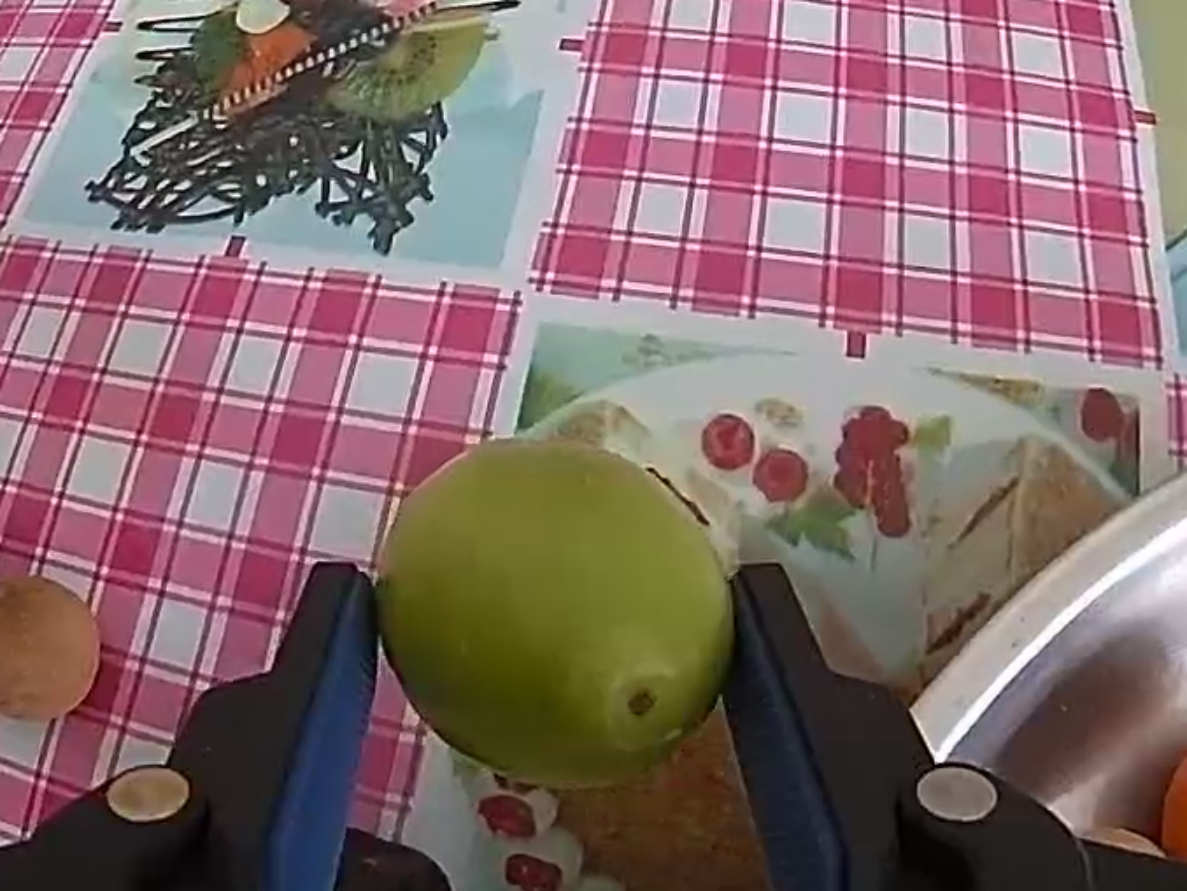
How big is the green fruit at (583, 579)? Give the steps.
Physical size ≈ 3.6 cm
Edge pixels: (433, 730), (670, 493)
Size in pixels = √((670 - 433)² + (730 - 493)²) = 335 px
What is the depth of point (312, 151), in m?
0.224
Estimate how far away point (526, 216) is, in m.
0.209
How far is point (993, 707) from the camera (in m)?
0.128
